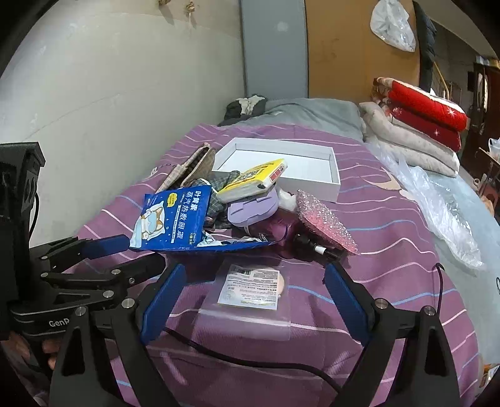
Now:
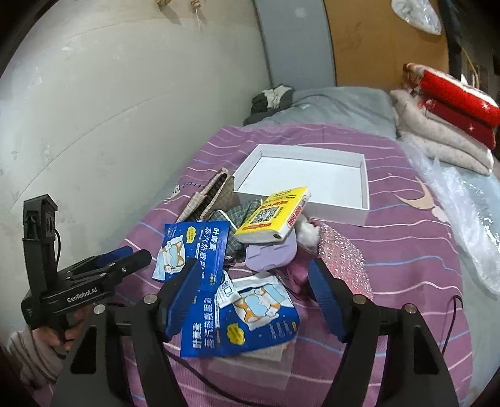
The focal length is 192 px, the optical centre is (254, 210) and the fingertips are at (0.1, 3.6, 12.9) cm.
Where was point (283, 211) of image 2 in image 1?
[265, 170]
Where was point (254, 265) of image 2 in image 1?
[237, 219]
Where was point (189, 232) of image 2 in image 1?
[170, 197]
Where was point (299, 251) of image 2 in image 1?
[280, 210]
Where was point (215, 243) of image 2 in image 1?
[196, 204]
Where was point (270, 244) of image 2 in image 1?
[253, 199]
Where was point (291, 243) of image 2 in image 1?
[273, 197]
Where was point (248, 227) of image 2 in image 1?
[231, 185]
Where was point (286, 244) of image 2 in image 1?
[269, 196]
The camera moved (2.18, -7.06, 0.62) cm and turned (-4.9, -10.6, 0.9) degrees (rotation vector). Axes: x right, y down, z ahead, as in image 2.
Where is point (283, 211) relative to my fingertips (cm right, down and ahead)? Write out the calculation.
In image 1: (265, 170)
Lens distortion: small
Without the rotation = (265, 170) rotated by (4.9, 10.6, -0.9) degrees = (301, 151)
Disparity in y = 151 - 211 = -60 px
Pixels from centre = 151 - 210 = -59 px
Depth = (focal length * move down - pixels from centre * move ahead) / disparity = (192 * (-7.06) - (-59) * 0.62) / (-60) = (-1355.52 - (-36.58)) / (-60) = -1318.94 / (-60) = 22.0 cm
Right of the camera = (x - centre x) * depth / focal length = (283 - 254) * 22.0 / 192 = 3.3 cm
Down from the camera = (y - centre y) * depth / focal length = (211 - 210) * 22.0 / 192 = 0.1 cm
From the fingertips = (right, down, depth) - fingertips = (3.3, 0.1, 22.0) - (0.1, 3.6, 12.9) = (3.2, -3.5, 9.1) cm
Is that point where the fingertips would close? no
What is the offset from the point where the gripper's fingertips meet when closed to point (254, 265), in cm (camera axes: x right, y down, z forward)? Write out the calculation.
In image 1: (237, 219)
Lens distortion: small
Without the rotation = (237, 219) rotated by (4.9, 10.6, -0.9) degrees = (273, 203)
Disparity in y = 203 - 265 = -62 px
Pixels from centre = 203 - 210 = -7 px
Depth = (focal length * move down - pixels from centre * move ahead) / disparity = (192 * (-7.06) - (-7) * 0.62) / (-62) = (-1355.52 - (-4.34)) / (-62) = -1351.18 / (-62) = 21.8 cm
Right of the camera: about 0.0 cm
Down from the camera: about 6.5 cm
From the fingertips = (right, down, depth) - fingertips = (0.0, 6.5, 21.8) - (0.1, 3.6, 12.9) = (-0.1, 2.9, 8.9) cm
Is that point where the fingertips would close? no
